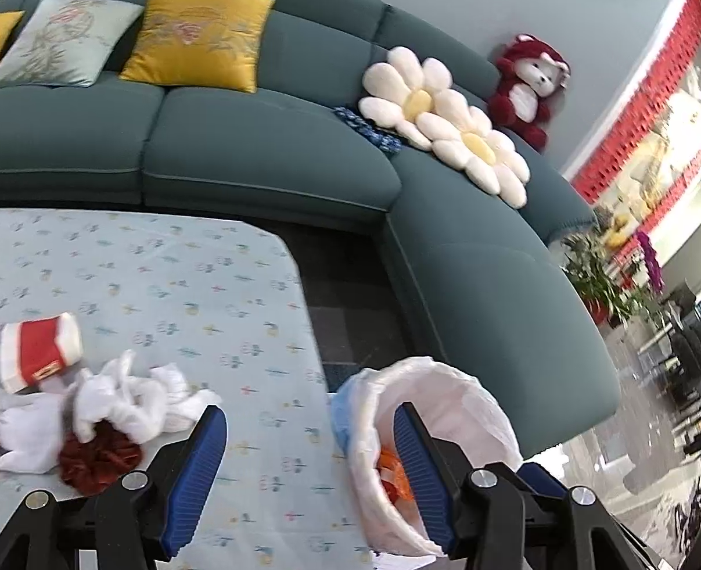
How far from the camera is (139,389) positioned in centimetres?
26.0

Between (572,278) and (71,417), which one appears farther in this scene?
(572,278)

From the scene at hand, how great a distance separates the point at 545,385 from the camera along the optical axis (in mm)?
670

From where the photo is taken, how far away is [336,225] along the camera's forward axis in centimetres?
104.2

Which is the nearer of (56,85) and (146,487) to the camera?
(146,487)

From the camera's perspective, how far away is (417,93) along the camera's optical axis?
1.302 m

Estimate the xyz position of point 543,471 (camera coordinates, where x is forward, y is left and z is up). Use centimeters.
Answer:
(15.8, -11.2, -9.9)

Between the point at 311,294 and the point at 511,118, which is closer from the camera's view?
the point at 311,294

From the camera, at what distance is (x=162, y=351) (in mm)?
329

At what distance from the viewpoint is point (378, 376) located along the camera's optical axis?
39.6 cm

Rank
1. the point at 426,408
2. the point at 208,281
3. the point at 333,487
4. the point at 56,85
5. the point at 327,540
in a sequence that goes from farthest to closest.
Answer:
1. the point at 56,85
2. the point at 426,408
3. the point at 208,281
4. the point at 333,487
5. the point at 327,540

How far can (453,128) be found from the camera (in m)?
1.316

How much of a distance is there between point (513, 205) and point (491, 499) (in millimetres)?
1419

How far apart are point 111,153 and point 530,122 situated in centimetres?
186.7

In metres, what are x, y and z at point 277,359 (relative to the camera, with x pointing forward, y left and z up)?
(0.388, 0.081, -0.083)

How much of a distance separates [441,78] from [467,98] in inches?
9.27

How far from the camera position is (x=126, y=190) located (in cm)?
72.0

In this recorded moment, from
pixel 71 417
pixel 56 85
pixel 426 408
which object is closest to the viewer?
pixel 71 417

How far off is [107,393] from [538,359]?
2.568ft

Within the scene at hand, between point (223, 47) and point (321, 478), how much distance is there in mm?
1130

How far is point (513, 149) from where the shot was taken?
4.590ft

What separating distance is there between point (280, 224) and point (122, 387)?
1.054 m

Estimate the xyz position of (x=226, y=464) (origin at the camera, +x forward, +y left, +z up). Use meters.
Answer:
(0.285, 0.111, -0.165)
